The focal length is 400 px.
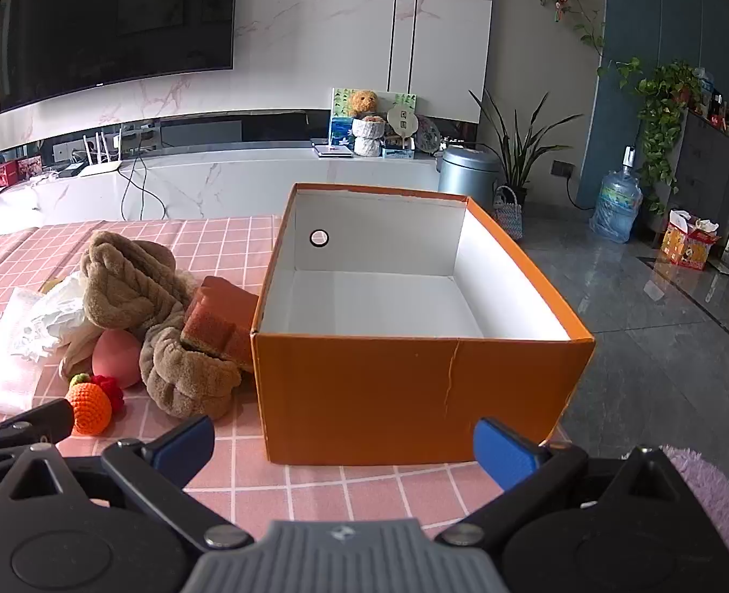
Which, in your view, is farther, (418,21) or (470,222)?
(418,21)

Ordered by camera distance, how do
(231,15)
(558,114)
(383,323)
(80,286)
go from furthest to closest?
(558,114) > (231,15) > (383,323) > (80,286)

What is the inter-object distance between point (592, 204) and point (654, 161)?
1.676 ft

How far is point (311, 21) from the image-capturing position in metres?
1.427

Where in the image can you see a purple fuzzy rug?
[713,493]

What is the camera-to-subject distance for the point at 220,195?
59.95 inches

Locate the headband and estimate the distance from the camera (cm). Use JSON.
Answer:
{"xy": [158, 305], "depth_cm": 30.3}

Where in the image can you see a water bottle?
(616, 205)

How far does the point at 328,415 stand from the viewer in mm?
230

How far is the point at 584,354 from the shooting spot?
0.218m

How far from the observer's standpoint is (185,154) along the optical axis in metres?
1.575

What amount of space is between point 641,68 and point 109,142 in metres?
2.821

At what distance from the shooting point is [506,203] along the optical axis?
1671 mm

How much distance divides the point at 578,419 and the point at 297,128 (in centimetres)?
158.1

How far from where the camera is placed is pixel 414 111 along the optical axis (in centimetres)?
169.5

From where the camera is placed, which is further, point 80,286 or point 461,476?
point 80,286

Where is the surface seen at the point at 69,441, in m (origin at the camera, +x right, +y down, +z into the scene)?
(-0.226, 0.107, 0.234)

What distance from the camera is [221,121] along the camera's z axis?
1.602 metres

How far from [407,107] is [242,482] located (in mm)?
1760

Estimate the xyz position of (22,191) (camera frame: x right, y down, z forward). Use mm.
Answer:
(-1486, -497, 1253)

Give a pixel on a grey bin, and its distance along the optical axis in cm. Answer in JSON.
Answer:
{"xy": [465, 172], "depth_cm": 146.3}
